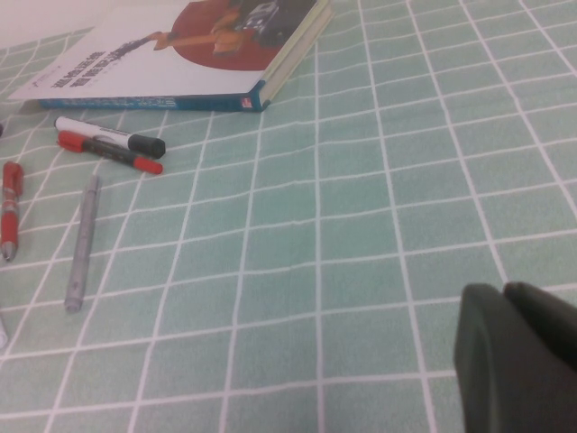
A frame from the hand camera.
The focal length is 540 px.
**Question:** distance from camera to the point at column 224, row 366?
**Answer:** About 11.0 inches.

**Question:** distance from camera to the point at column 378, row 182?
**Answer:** About 14.2 inches.

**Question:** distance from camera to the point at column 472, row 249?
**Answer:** About 11.7 inches.

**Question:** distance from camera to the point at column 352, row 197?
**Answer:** About 14.1 inches.

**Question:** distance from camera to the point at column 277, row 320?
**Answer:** About 11.5 inches.

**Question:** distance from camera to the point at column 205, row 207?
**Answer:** About 15.2 inches.

